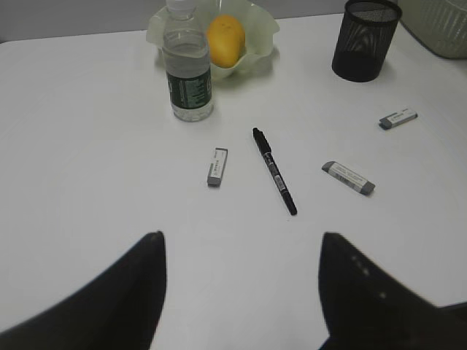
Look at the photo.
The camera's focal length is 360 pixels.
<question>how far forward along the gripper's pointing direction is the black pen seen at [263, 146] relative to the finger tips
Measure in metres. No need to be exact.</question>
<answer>0.34 metres or so.</answer>
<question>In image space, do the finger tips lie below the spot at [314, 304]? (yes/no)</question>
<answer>No.</answer>
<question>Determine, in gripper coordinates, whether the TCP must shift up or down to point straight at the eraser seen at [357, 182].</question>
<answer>Move the gripper down.</answer>
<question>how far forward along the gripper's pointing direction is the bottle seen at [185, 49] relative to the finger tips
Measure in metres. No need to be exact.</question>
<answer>0.35 metres or so.</answer>
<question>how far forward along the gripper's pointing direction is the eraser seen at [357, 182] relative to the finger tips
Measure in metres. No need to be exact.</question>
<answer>0.29 metres or so.</answer>
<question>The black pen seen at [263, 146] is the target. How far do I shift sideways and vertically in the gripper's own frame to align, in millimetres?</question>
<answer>You'd move 34 millimetres right and 75 millimetres down.</answer>
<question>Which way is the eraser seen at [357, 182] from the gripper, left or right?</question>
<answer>From what I can see, right.</answer>
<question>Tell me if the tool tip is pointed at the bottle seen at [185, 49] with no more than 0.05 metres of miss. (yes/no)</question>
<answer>No.</answer>
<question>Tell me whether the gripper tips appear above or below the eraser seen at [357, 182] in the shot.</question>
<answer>In the shot, the gripper tips are below the eraser seen at [357, 182].</answer>
